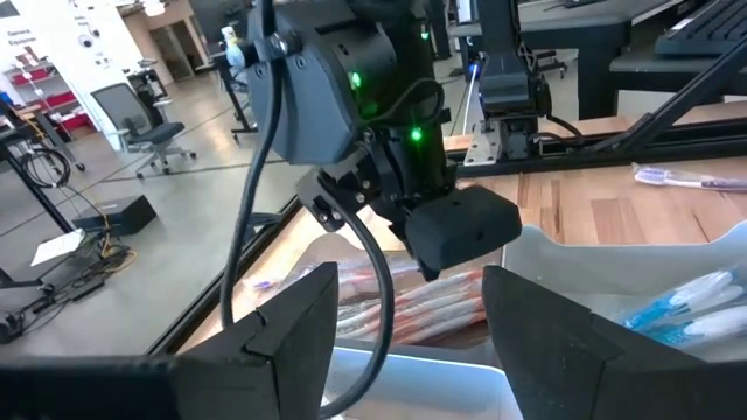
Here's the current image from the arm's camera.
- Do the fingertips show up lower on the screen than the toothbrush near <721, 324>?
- no
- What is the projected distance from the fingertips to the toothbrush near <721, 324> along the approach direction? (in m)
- 0.129 meters
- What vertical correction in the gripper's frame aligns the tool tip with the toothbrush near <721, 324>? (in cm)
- down: 11.1 centimeters
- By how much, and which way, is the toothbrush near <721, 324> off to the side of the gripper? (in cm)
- right: 23.6 centimeters
